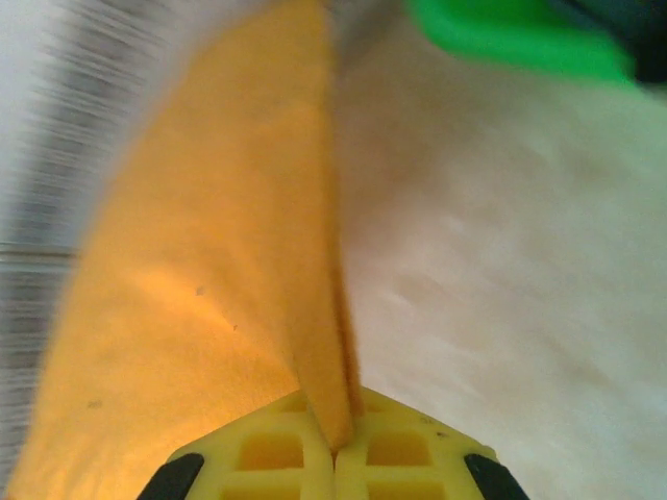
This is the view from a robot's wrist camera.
Q: Along the line the hand is pointing, how far ahead of the fingertips does the basket @ (501, 41) lie?
A: 17.0 cm.
Q: Is the basket @ (501, 41) to the gripper's left or to its right?
A: Right.
